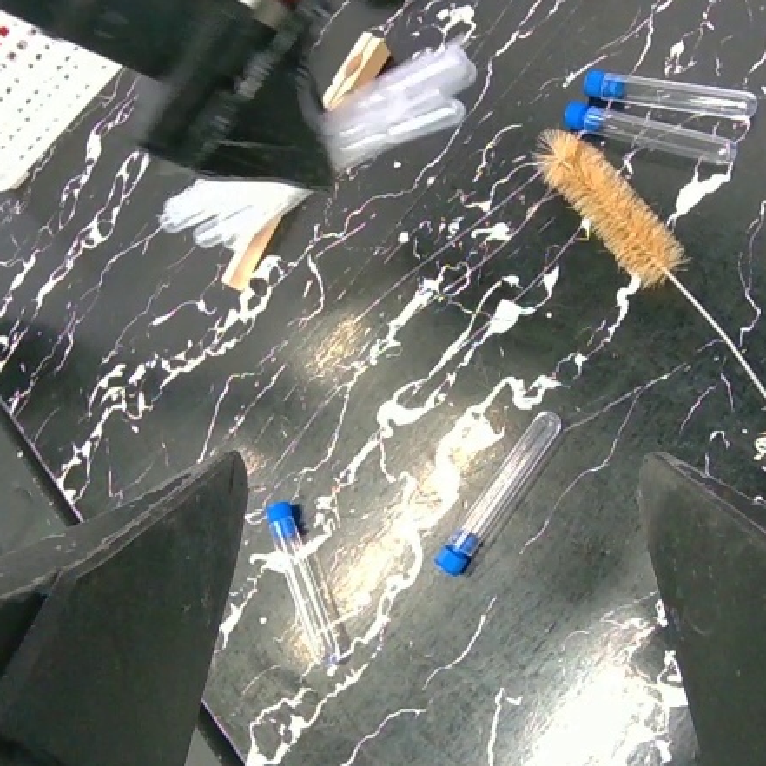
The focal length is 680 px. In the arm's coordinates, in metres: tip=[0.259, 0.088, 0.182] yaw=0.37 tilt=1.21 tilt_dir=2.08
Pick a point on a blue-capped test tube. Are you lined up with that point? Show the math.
Blue-capped test tube: at (308, 593)
Going straight down, the gripper lands at: (579, 536)
Error right in the image ≈ -0.139 m
Error up in the image ≈ -0.022 m
Image right, in the arm's axes = (cos(yaw), sin(yaw)) = (cos(0.37), sin(0.37)) = (0.932, 0.362)
Image up, in the arm's axes = (-sin(yaw), cos(yaw)) = (-0.362, 0.932)
Move = error right × image right + error up × image up = -0.139 × (0.932, 0.362) + (-0.022) × (-0.362, 0.932) = (-0.122, -0.071) m
New position = tip + move = (0.259, 0.088) + (-0.122, -0.071) = (0.137, 0.017) m
Length of the move = √((-0.122)² + (-0.071)²) = 0.141 m
Lined up (within 0.02 m)? 0.141 ≥ 0.02, so no
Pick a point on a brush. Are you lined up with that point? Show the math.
Brush: at (574, 167)
Going straight down, the gripper lands at: (579, 536)
Error right in the image ≈ 0.013 m
Error up in the image ≈ 0.173 m
Image right, in the arm's axes = (cos(yaw), sin(yaw)) = (cos(0.37), sin(0.37)) = (0.932, 0.362)
Image up, in the arm's axes = (-sin(yaw), cos(yaw)) = (-0.362, 0.932)
Move = error right × image right + error up × image up = 0.013 × (0.932, 0.362) + 0.173 × (-0.362, 0.932) = (-0.051, 0.166) m
New position = tip + move = (0.259, 0.088) + (-0.051, 0.166) = (0.208, 0.254) m
Length of the move = √((-0.051)² + 0.166²) = 0.174 m
Lined up (within 0.02 m)? 0.174 ≥ 0.02, so no
